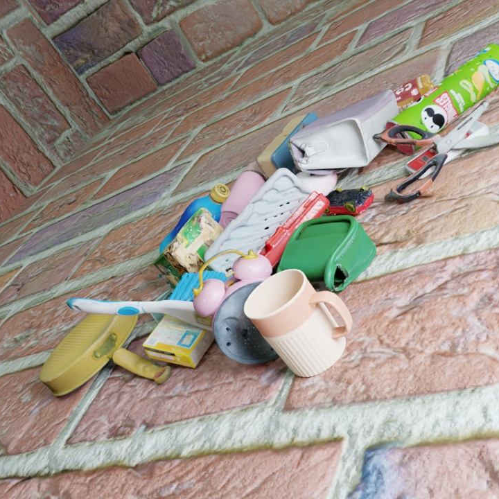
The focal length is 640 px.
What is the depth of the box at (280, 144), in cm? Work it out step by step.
Edges: (318, 117), (265, 175)
Actual size across the line of sight ≈ 16.0 cm
Size in the image = √((318 - 265)² + (175 - 117)²) = 79 px
Depth = focal length × actual size / size in the image = 640 × 16.0 / 79 = 129.6 cm
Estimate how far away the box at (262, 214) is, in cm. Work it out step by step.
Edges: (217, 270), (332, 173)
Actual size across the line of sight ≈ 23.6 cm
Size in the image = √((332 - 217)² + (270 - 173)²) = 150 px
Depth = focal length × actual size / size in the image = 640 × 23.6 / 150 = 100.7 cm
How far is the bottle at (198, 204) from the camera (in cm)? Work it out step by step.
Edges: (161, 242), (229, 193)
Actual size across the line of sight ≈ 15.6 cm
Size in the image = √((229 - 161)² + (242 - 193)²) = 84 px
Depth = focal length × actual size / size in the image = 640 × 15.6 / 84 = 118.9 cm
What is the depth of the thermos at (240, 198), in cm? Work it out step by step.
Edges: (261, 168), (219, 222)
Actual size across the line of sight ≈ 13.7 cm
Size in the image = √((261 - 219)² + (222 - 168)²) = 68 px
Depth = focal length × actual size / size in the image = 640 × 13.7 / 68 = 128.9 cm
